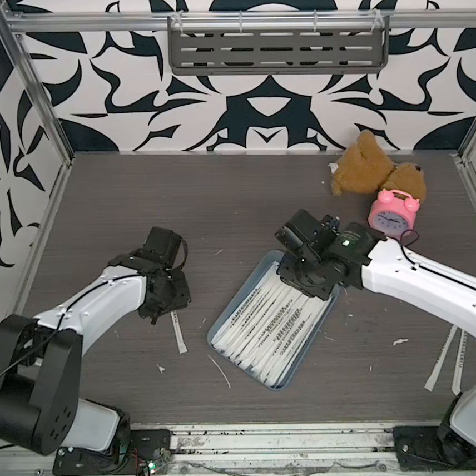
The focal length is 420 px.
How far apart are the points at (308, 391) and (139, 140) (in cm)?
81.8
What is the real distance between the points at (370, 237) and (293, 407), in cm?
42.2
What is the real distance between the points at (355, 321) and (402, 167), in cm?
41.0
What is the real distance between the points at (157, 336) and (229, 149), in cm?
59.0
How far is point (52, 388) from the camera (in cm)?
43.3
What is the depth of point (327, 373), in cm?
85.1
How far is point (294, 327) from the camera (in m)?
0.893
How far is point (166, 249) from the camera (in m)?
0.741
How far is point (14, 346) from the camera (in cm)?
45.0
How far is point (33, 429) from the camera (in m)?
0.430
